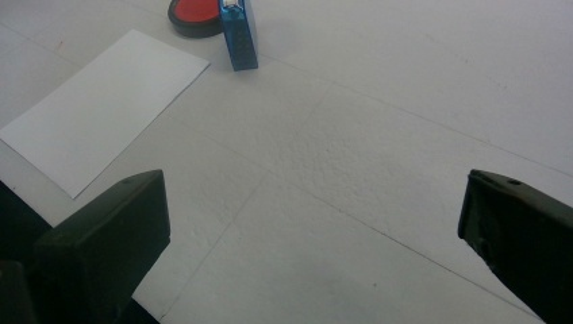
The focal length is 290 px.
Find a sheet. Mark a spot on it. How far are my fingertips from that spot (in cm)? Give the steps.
Where the fingertips would meet: at (309, 178), depth ≈ 11.2 cm
Sheet: at (102, 110), depth ≈ 24.3 cm
Forward = object depth − fingertip depth = 24.3 − 11.2 = 13.1 cm
Right of the fingertips ≈ -16.2 cm
Down from the fingertips ≈ -4.9 cm
Straight-line distance = √(forward² + right² + down²) = √(13.1² + (-16.2)² + (-4.9)²) = 21.4 cm
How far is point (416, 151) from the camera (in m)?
0.197
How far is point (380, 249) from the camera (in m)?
0.169
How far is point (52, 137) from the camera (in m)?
0.233
